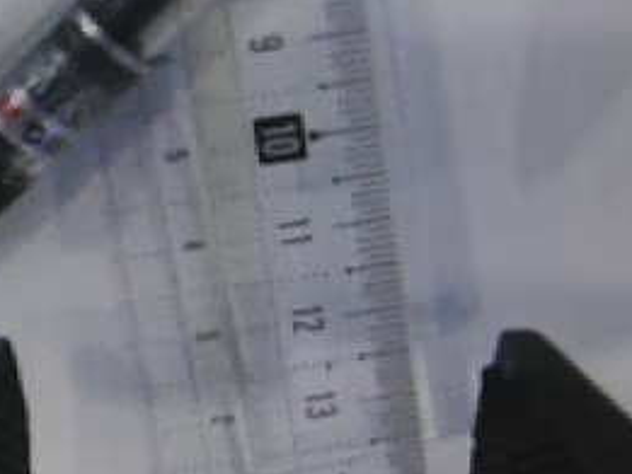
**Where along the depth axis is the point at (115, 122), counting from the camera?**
12.7 cm.

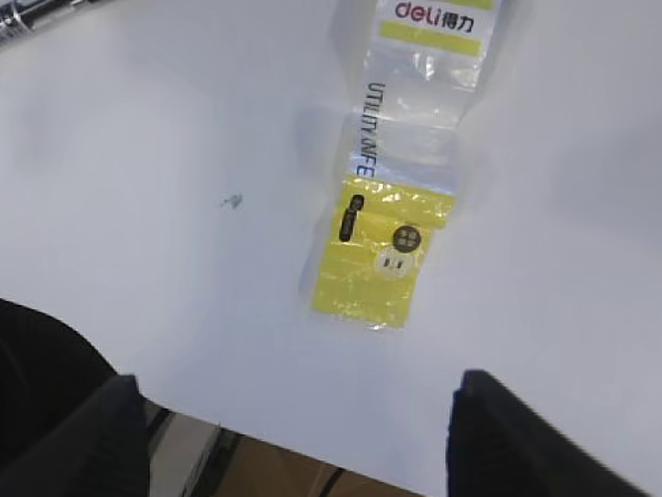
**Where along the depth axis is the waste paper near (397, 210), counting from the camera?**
23.7 cm.

